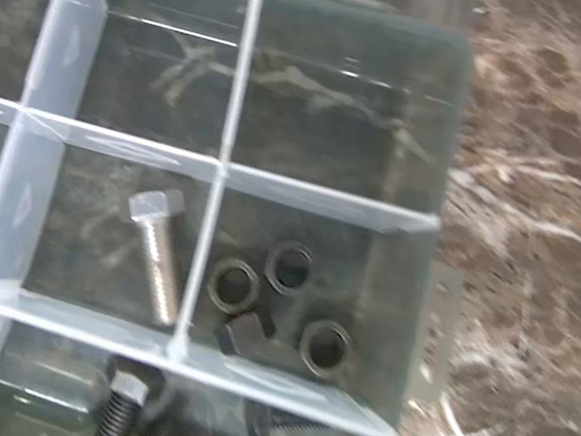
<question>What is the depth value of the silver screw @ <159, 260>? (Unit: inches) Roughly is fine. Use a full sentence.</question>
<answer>In this image, the depth of the silver screw @ <159, 260> is roughly 8 inches.</answer>
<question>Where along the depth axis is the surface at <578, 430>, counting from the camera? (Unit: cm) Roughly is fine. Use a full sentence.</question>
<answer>In this image, the depth of the surface at <578, 430> is roughly 25 centimetres.</answer>
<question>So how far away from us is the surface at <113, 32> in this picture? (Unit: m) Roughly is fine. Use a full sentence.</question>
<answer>The surface at <113, 32> appears at a camera distance of 0.23 metres.</answer>
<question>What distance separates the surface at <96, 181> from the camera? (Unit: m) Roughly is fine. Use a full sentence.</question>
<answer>The surface at <96, 181> is at a depth of 0.22 metres.</answer>
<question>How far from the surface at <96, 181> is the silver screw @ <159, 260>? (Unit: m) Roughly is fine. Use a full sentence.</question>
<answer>The straight-line distance between the silver screw @ <159, 260> and the surface at <96, 181> is 0.05 metres.</answer>
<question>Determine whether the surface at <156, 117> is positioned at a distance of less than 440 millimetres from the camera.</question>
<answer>yes</answer>
